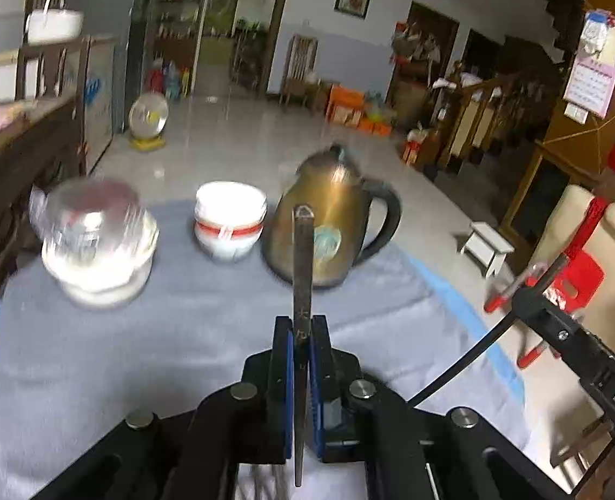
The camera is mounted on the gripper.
Query: Does point (x=152, y=349) appear deeper in the image than point (x=355, y=136)?
Result: No
Query: Distance, point (x=355, y=136) to point (x=541, y=207)?
Result: 2.37m
Query: Check whether point (x=106, y=364) lies at a greater depth than point (x=401, y=130).
Result: No
Query: How far is it from point (x=380, y=107) over to point (x=401, y=130)?
Result: 0.60m
Query: Which one is closer to the lens, point (x=380, y=107) or point (x=148, y=190), in this image?
Result: Point (x=148, y=190)
Query: Less than 3.1m between the lens and point (x=541, y=207)?
Result: Yes
